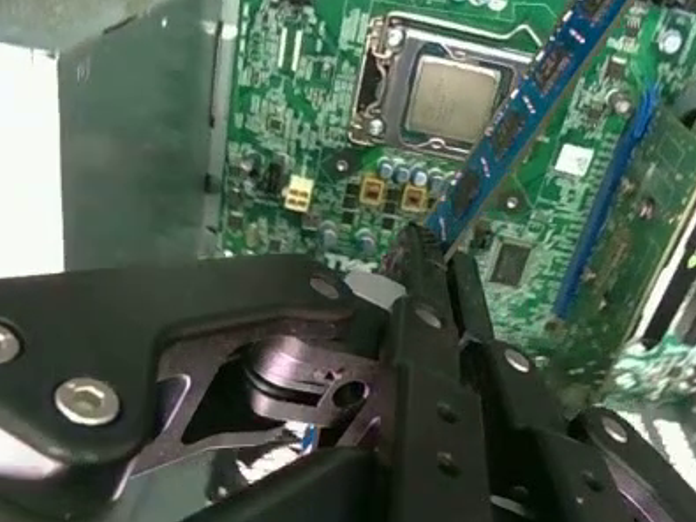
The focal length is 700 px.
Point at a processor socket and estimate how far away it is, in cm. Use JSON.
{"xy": [443, 97], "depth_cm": 27.5}
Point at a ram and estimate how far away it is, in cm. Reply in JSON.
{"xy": [548, 69], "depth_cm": 17.1}
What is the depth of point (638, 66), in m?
0.270
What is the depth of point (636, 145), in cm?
27.4
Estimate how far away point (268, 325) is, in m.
0.105
